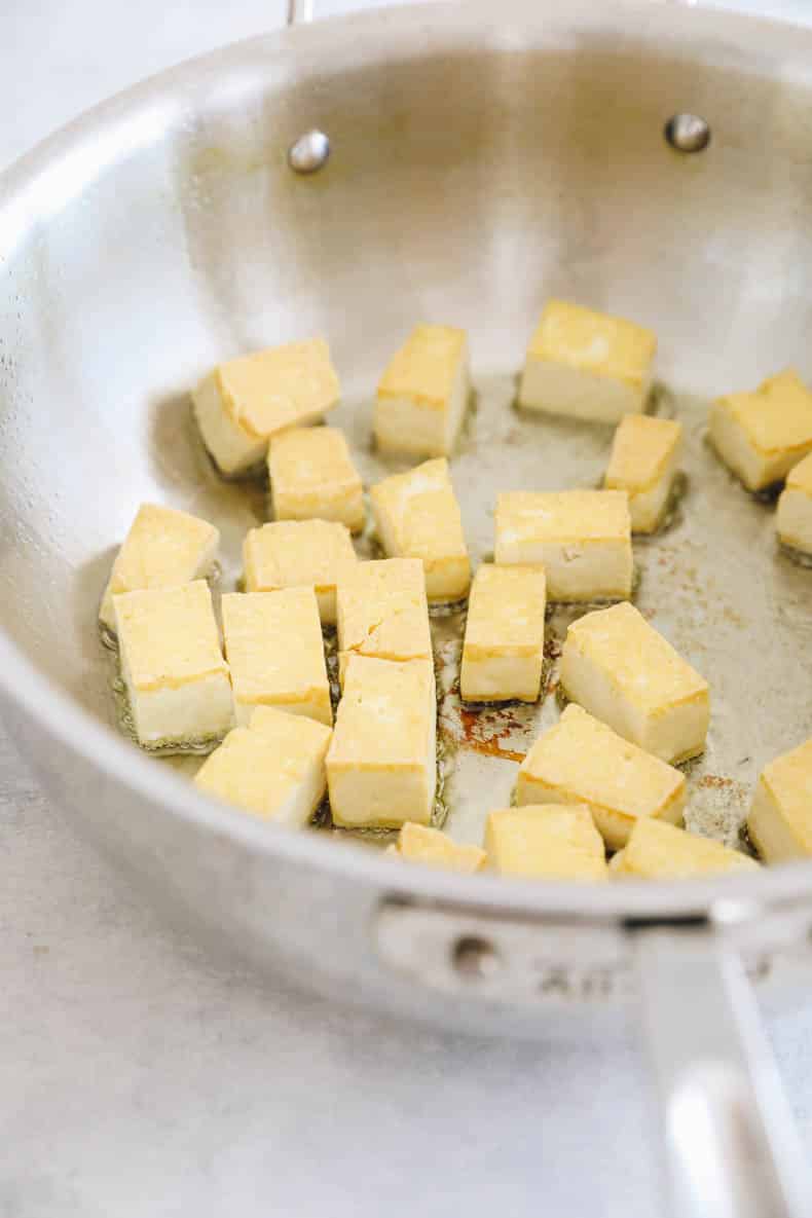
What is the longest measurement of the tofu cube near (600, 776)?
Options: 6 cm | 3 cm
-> 3 cm
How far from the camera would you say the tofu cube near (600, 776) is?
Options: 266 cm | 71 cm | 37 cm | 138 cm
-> 37 cm
